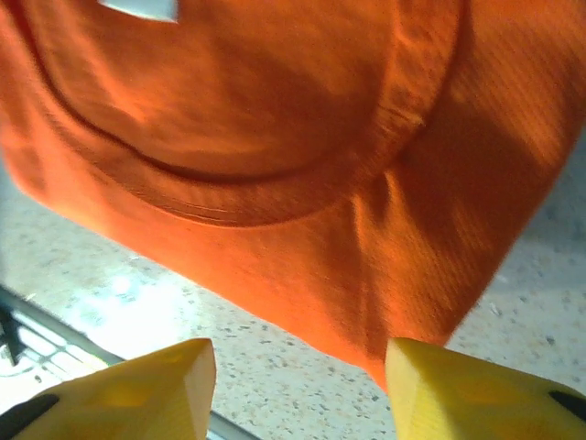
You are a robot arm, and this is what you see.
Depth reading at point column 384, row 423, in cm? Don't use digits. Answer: Seventeen centimetres
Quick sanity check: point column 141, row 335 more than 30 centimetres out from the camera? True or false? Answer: False
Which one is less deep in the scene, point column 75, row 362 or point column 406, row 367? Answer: Point column 406, row 367
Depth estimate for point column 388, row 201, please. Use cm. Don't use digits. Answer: Ten centimetres
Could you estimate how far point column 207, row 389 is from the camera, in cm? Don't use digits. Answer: Nine centimetres
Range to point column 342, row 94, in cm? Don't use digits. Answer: Ten centimetres
